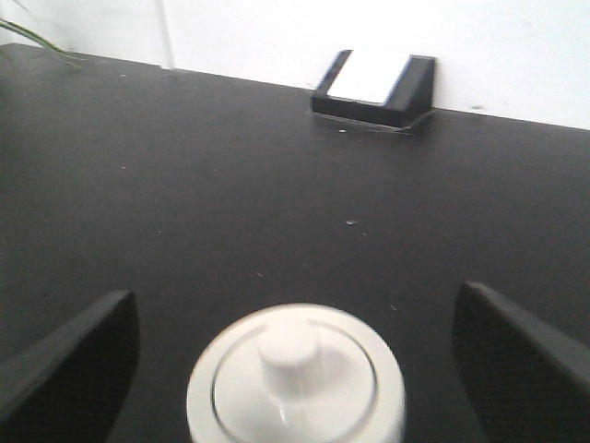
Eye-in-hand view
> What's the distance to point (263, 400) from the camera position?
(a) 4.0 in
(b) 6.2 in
b
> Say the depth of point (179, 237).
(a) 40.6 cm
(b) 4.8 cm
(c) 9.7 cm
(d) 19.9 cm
a
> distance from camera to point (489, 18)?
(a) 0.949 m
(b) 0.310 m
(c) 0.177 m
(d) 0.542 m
d
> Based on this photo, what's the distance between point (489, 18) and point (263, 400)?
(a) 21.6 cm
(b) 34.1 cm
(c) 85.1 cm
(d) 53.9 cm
d
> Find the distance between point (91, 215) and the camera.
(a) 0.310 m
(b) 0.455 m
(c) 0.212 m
b
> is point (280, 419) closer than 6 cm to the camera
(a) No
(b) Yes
a
